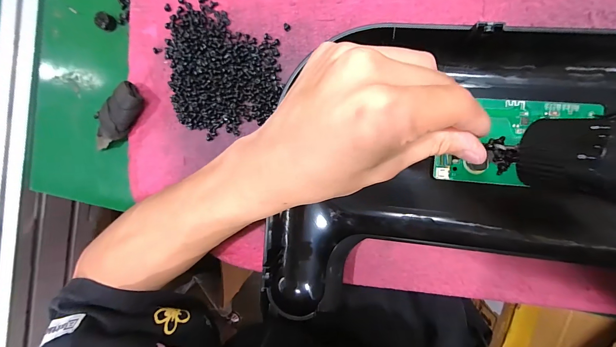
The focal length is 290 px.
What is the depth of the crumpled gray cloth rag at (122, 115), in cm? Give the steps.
Opposite edges: (137, 89), (96, 146)
Actual span ≈ 6.0 cm
Span in the image = √((137 - 96)² + (146 - 89)²) = 70 px
Distance from the camera = focal length · actual span / span in the image = 290 · 6.0 / 70 = 24.9 cm
